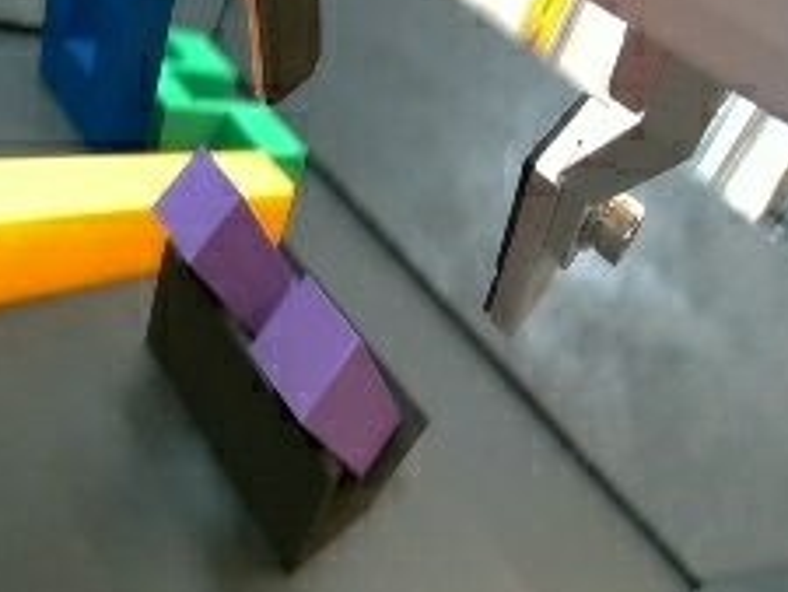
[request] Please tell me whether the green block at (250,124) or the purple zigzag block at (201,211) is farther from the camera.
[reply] green block
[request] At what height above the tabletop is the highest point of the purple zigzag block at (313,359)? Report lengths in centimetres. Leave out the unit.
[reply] 9.1
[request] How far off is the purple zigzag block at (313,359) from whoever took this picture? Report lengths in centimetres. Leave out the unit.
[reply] 19.3
